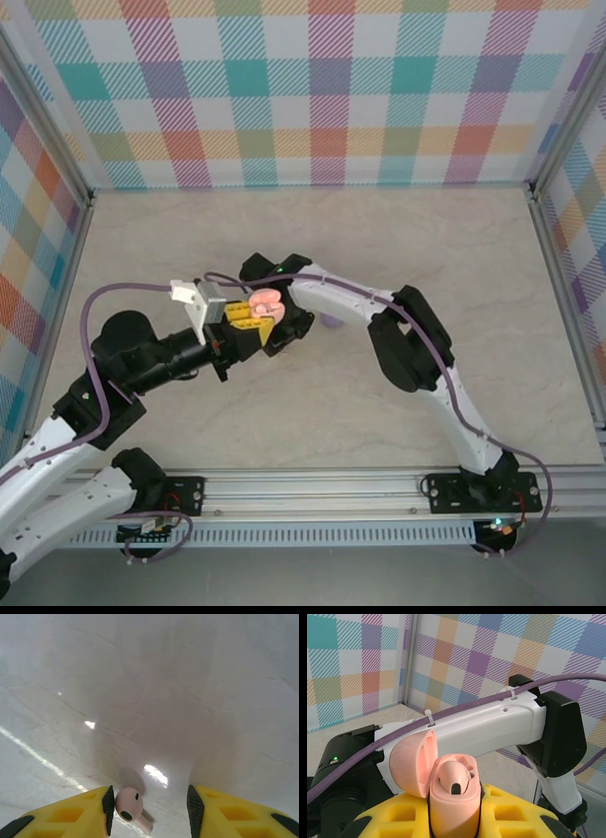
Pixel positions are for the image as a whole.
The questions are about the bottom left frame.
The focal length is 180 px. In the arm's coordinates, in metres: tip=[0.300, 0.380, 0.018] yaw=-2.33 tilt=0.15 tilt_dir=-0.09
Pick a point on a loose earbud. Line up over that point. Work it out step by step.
Loose earbud: pixel (128, 803)
Spot straight below the gripper: (150, 789)
Offset right in the picture ≈ -0.009 m
Offset up in the picture ≈ 0.001 m
Picture right, in the arm's axes = (cos(yaw), sin(yaw)) = (cos(-2.33), sin(-2.33)) = (-0.688, -0.725)
Picture up, in the arm's axes = (-sin(yaw), cos(yaw)) = (0.725, -0.688)
Move = offset right × picture right + offset up × picture up = -0.009 × (-0.688, -0.725) + 0.001 × (0.725, -0.688) = (0.007, 0.006) m
Target = tip + move = (0.300, 0.380) + (0.007, 0.006) = (0.307, 0.386) m
Distance to move = √(0.007² + 0.006²) = 0.009 m
Already lined up (within 0.02 m)? 0.009 < 0.02, so yes
